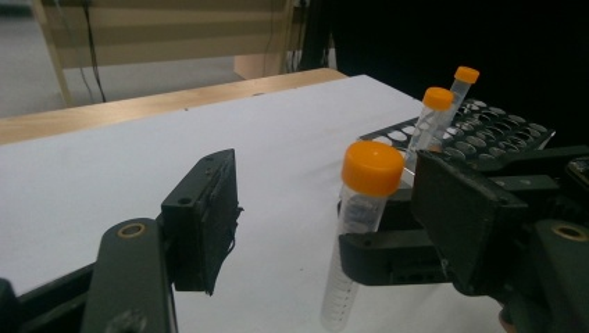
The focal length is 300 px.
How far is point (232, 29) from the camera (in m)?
1.590
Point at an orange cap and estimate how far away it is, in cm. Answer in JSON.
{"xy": [372, 160], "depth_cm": 10.7}
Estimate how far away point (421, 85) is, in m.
1.180
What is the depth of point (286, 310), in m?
0.212
